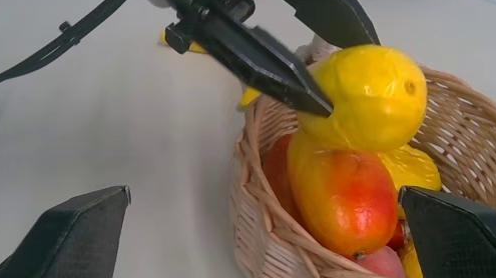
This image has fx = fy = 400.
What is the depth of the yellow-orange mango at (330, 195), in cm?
22.9
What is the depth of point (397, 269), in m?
0.22
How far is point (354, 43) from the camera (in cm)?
21.7
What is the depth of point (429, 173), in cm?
28.9
